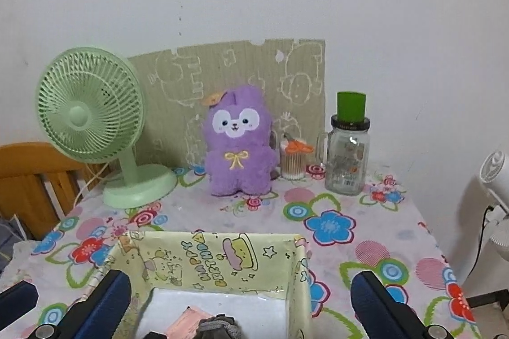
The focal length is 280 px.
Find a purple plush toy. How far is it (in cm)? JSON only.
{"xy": [237, 141], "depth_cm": 50.6}
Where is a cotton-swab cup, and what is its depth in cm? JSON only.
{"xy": [294, 157], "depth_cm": 54.3}
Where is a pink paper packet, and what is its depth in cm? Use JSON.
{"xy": [181, 329], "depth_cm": 26.7}
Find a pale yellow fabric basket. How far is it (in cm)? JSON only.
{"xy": [300, 305], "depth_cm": 19.8}
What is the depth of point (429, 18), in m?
0.410
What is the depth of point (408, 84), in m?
0.502
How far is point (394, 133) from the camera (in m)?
0.566
